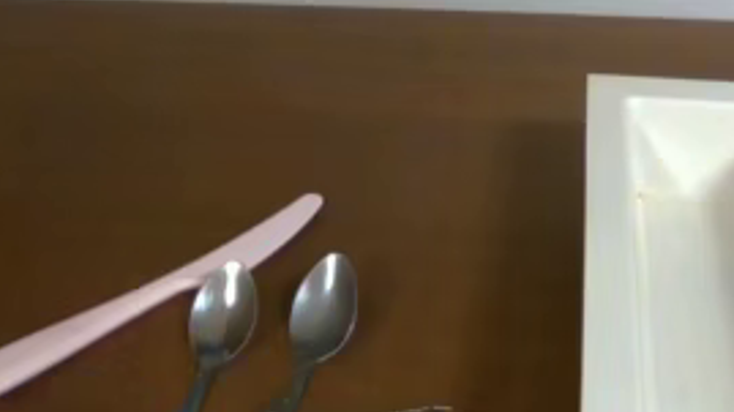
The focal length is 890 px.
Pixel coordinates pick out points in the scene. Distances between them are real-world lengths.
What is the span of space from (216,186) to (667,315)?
0.226 m

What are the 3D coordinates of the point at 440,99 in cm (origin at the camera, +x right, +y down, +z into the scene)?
(4.3, -6.2, 51.1)

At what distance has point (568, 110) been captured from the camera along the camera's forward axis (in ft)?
1.615

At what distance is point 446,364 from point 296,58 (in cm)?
28.4

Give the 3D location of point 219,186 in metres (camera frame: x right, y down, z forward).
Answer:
(-0.074, -0.010, 0.453)

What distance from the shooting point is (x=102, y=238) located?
422mm

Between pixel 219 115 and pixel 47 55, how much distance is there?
0.526ft

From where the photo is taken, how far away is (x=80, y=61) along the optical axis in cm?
58.8

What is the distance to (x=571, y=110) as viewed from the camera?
0.492 metres

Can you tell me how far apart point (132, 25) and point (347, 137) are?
0.232m

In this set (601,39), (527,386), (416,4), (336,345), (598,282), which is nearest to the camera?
(598,282)

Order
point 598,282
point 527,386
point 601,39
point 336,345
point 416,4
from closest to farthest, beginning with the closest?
point 598,282 < point 527,386 < point 336,345 < point 601,39 < point 416,4

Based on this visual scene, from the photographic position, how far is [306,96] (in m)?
0.524

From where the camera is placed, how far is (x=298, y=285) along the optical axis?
387 mm

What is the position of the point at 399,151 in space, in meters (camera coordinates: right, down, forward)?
(0.018, -0.029, 0.469)

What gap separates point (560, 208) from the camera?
41.8 cm

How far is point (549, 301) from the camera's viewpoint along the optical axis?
0.366 m

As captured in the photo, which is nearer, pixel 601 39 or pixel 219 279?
pixel 219 279

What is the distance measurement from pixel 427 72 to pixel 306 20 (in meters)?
0.118

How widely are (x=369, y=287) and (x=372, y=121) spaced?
0.462 feet

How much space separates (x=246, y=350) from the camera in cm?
35.5

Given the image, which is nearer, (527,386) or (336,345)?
(527,386)

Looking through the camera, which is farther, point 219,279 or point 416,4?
point 416,4
